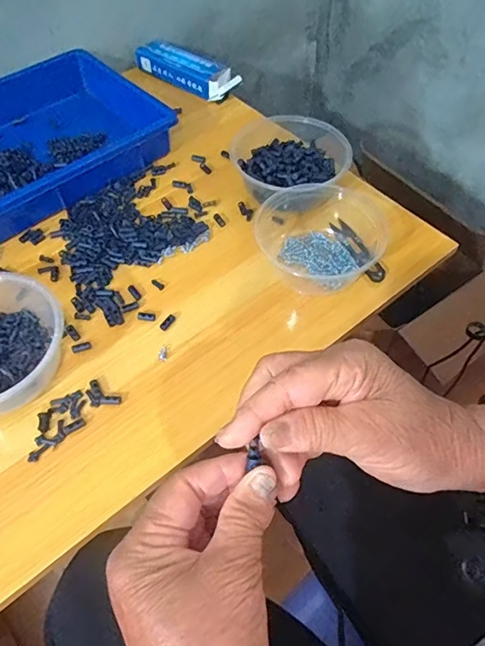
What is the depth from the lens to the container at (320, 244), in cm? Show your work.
Edge pixels: (255, 238), (387, 238)
Actual size across the view ~ 14.8 cm
Apparent size = 387 - 255 = 132 px
Focal length ~ 470 px
Distance from the camera = focal length * actual size / apparent size = 470 * 14.8 / 132 = 52.7 cm
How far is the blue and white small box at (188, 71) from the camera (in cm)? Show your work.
Edge pixels: (138, 47), (231, 90)
Actual size across the view ~ 16.2 cm
Apparent size = sqrt((231 - 138)**2 + (90 - 47)**2) = 102 px
Distance from the camera = focal length * actual size / apparent size = 470 * 16.2 / 102 = 74.6 cm
